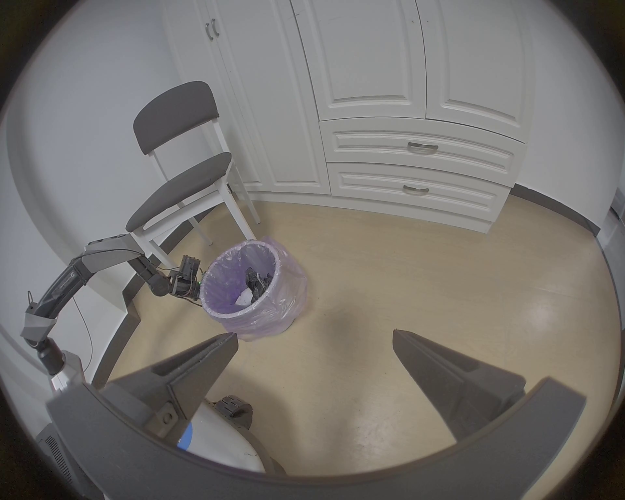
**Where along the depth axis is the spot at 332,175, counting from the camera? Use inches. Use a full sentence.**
From the viewpoint of this photo, the spot at 332,175 is 29.9in away.

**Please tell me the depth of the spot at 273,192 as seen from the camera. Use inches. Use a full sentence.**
Seen from the camera, the spot at 273,192 lies at a depth of 40.7in.

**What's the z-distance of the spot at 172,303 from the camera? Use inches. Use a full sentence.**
The distance from the camera to the spot at 172,303 is 26.6in.

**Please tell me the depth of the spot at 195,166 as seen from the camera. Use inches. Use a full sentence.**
Looking through the camera, the spot at 195,166 is about 22.6in away.

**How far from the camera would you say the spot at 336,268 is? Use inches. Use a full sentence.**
Relative to the camera, the spot at 336,268 sits at a depth of 25.4in.

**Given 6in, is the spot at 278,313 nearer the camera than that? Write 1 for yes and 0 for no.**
0

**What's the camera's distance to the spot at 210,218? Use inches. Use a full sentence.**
The spot at 210,218 sits 45.7in from the camera.

